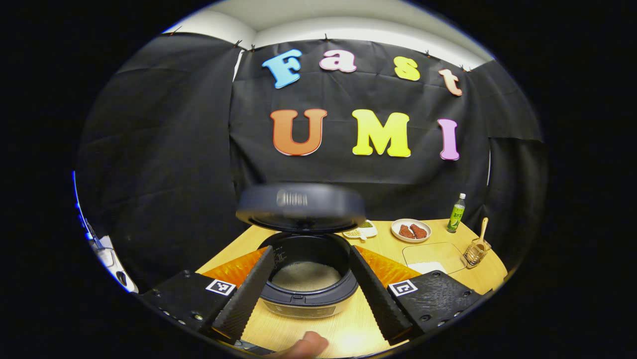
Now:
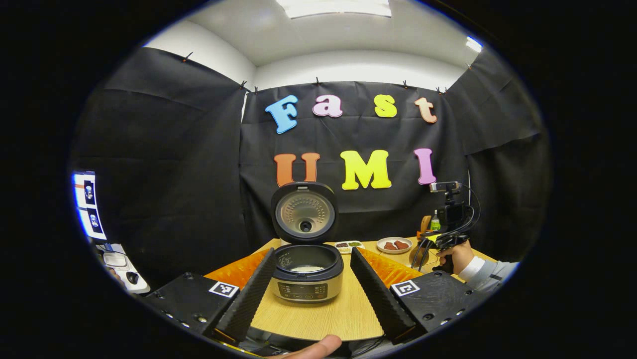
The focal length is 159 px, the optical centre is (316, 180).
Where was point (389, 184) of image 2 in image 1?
[408, 153]
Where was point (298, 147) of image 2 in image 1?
[301, 103]
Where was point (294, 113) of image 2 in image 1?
[297, 67]
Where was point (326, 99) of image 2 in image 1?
[337, 54]
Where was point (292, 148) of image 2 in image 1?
[293, 104]
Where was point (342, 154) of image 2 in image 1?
[354, 113]
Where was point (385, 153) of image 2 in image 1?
[405, 117]
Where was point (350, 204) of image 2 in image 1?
[361, 172]
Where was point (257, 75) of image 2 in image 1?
[256, 38]
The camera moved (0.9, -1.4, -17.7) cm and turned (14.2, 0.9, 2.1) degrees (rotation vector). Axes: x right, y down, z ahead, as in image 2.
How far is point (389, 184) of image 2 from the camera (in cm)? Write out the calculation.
Match in image 1: (408, 153)
Lens distortion: too large to triangulate
Estimated depth ≈ 94.0 cm
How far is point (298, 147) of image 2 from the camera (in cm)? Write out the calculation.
Match in image 1: (301, 103)
Lens distortion: too large to triangulate
Estimated depth ≈ 103.1 cm
